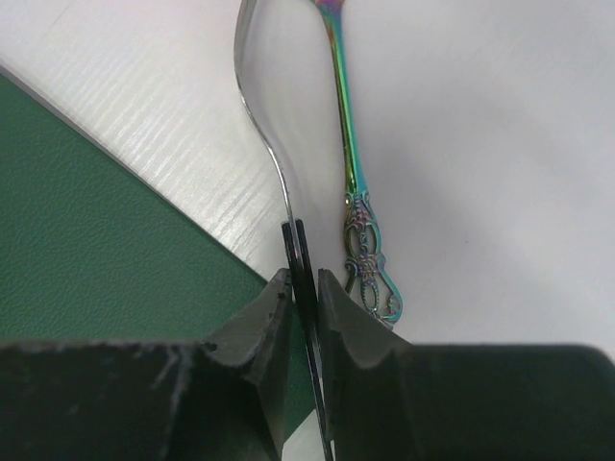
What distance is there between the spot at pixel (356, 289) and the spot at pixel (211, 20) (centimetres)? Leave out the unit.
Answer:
12.3
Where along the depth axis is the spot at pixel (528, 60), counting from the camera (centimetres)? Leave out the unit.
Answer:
14.9
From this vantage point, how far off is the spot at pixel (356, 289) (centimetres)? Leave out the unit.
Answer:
15.6
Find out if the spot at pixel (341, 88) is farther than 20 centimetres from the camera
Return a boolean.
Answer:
false
